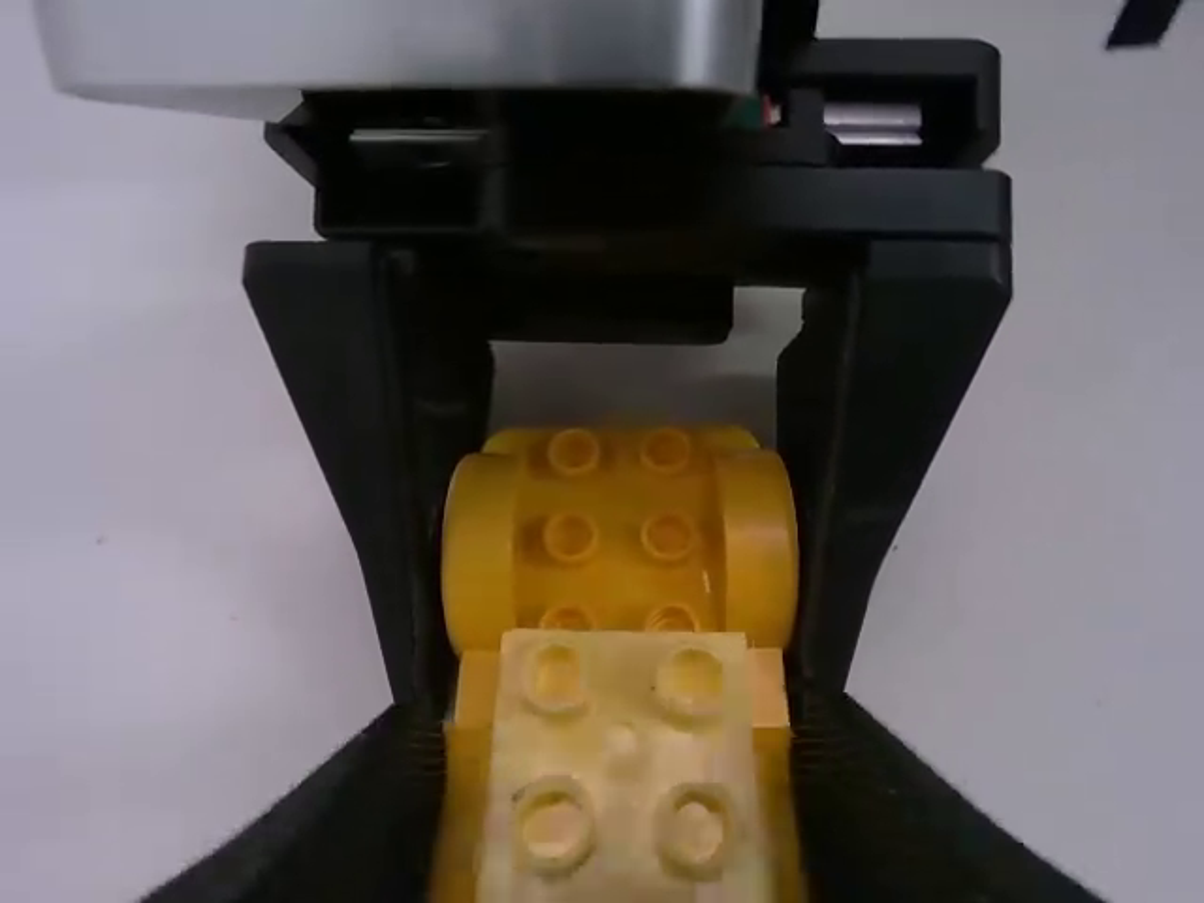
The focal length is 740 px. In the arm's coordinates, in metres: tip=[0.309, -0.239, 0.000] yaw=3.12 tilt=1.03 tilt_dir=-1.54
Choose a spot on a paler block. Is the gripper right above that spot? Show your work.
Paler block: at (621, 762)
Where the gripper would land: (621, 725)
Gap right in the image ≈ 0.000 m
Gap up in the image ≈ -0.005 m
Image right, in the arm's axes = (cos(yaw), sin(yaw)) = (cos(3.12), sin(3.12)) = (-1.000, 0.022)
Image up, in the arm's axes = (-sin(yaw), cos(yaw)) = (-0.022, -1.000)
Move = gap right × image right + gap up × image up = 0.000 × (-1.000, 0.022) + (-0.005) × (-0.022, -1.000) = (0.000, 0.005) m
Target = tip + move = (0.309, -0.239) + (0.000, 0.005) = (0.309, -0.234) m
Length of the move = √(0.000² + 0.005²) = 0.005 m
Lined up (within 0.02 m)? 0.005 < 0.02, so yes
